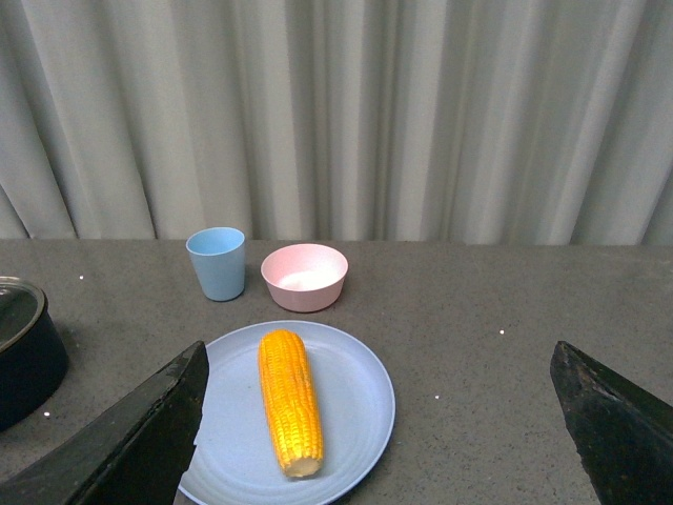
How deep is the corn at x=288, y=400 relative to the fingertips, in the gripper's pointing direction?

186 millimetres

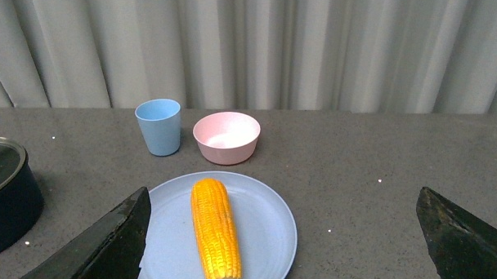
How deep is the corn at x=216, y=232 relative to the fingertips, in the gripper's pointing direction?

186 millimetres

